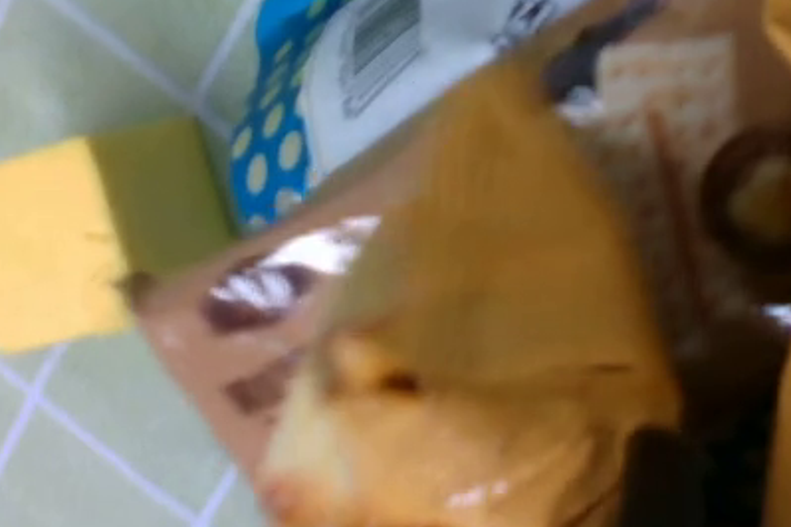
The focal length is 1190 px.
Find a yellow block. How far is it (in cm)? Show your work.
Pixel: (78, 214)
Opposite edges: (66, 141), (124, 326)
Size in the image = sqrt((124 - 66)^2 + (326 - 141)^2) = 194 px
Physical size ≈ 3.5 cm
Distance from the camera = focal length * physical size / size in the image = 1190 * 3.5 / 194 = 21.5 cm
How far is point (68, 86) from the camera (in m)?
0.26
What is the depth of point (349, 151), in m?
0.18
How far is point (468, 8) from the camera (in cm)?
17.6
